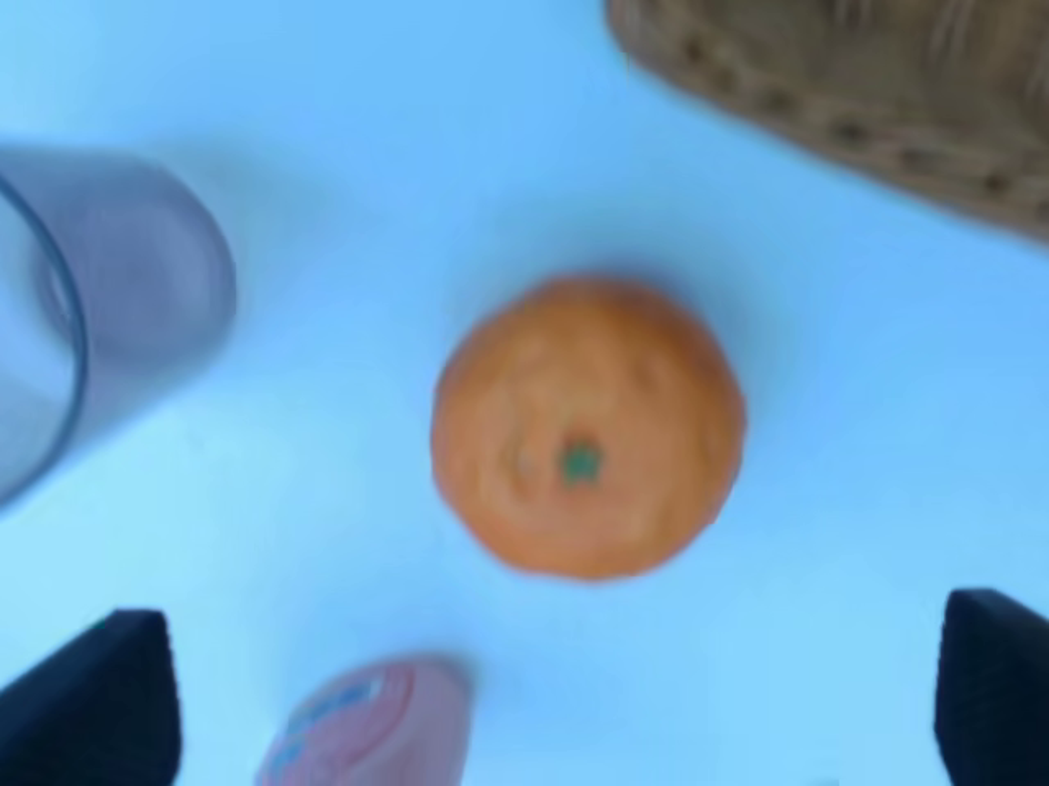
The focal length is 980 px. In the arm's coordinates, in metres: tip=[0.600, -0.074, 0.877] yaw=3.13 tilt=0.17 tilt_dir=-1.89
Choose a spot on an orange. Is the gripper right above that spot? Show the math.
Orange: pixel (589, 426)
Where the gripper would land: (521, 451)
Gap right in the image: about 0.014 m
Gap up in the image: about 0.005 m
Image right, in the arm's axes = (cos(yaw), sin(yaw)) = (cos(3.13), sin(3.13)) = (-1.000, 0.012)
Image up, in the arm's axes = (-sin(yaw), cos(yaw)) = (-0.012, -1.000)
Move = gap right * image right + gap up * image up = 0.014 * (-1.000, 0.012) + 0.005 * (-0.012, -1.000) = (-0.014, -0.005) m
Goal = tip + move = (0.600, -0.074) + (-0.014, -0.005) = (0.586, -0.079) m
Length of the move = sqrt((-0.014)^2 + (-0.005)^2) = 0.015 m
Lined up (within 0.02 m)? 0.015 < 0.02, so yes
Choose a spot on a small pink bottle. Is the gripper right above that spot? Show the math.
Small pink bottle: pixel (369, 721)
Where the gripper would land: (521, 451)
Gap right in the image: about -0.037 m
Gap up in the image: about -0.078 m
Image right, in the arm's axes = (cos(yaw), sin(yaw)) = (cos(3.13), sin(3.13)) = (-1.000, 0.012)
Image up, in the arm's axes = (-sin(yaw), cos(yaw)) = (-0.012, -1.000)
Move = gap right * image right + gap up * image up = -0.037 * (-1.000, 0.012) + (-0.078) * (-0.012, -1.000) = (0.038, 0.078) m
Goal = tip + move = (0.600, -0.074) + (0.038, 0.078) = (0.638, 0.004) m
Length of the move = sqrt(0.038^2 + 0.078^2) = 0.087 m
Lined up (within 0.02 m)? 0.087 >= 0.02, so no
